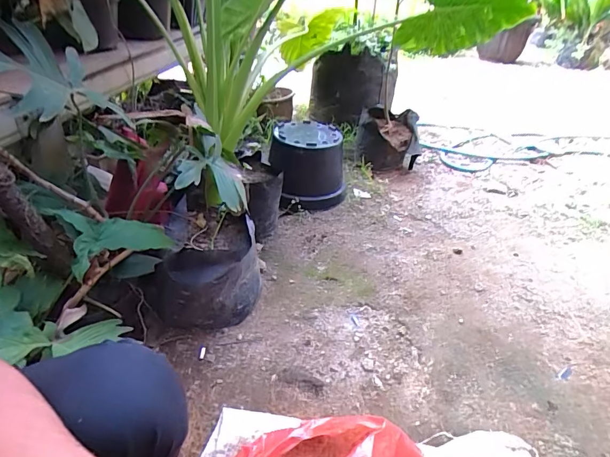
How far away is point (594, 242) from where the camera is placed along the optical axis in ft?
4.465

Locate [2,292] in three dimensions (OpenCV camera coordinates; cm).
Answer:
(-48.1, 10.2, 65.6)

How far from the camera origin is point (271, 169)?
1216mm

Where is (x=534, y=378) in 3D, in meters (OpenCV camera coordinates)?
(0.513, 0.336, 0.922)

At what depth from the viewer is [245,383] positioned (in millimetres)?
859

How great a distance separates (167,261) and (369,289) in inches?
21.25

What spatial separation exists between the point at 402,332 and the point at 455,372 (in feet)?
0.490

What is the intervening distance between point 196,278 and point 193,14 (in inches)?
32.06

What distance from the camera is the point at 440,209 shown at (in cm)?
149.1

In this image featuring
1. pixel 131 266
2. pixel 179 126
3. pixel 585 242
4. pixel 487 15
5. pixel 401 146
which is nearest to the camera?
pixel 179 126

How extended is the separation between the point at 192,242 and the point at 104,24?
58.0cm

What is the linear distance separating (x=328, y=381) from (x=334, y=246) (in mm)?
463

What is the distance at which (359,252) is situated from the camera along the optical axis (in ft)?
4.079

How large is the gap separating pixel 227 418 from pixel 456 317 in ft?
2.000

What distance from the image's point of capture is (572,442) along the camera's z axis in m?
0.802

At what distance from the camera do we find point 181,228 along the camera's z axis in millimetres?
968

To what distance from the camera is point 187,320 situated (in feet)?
3.074

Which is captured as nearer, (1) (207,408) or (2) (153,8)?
(1) (207,408)

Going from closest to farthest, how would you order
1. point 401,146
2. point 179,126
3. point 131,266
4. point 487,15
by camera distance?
point 179,126 < point 131,266 < point 487,15 < point 401,146

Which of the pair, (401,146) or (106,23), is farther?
(401,146)

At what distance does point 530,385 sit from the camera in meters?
0.906

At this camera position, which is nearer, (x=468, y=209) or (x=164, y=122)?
(x=164, y=122)

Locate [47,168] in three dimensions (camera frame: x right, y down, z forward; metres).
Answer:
(-0.537, -0.124, 0.860)
